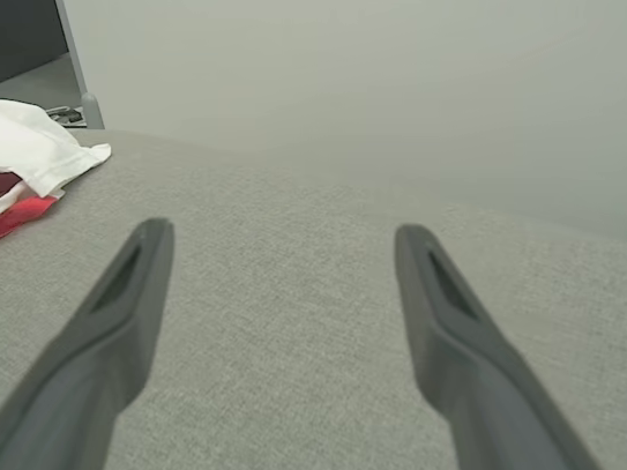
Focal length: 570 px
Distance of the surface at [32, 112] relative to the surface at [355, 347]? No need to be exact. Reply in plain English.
Looks like 38 centimetres.
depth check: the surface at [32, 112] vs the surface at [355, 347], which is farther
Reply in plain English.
Probably the surface at [32, 112].
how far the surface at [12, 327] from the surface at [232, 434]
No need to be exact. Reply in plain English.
About 15 centimetres, straight-line.
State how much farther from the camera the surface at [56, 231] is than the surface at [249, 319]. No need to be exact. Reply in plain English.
Roughly 9 centimetres farther from the camera.
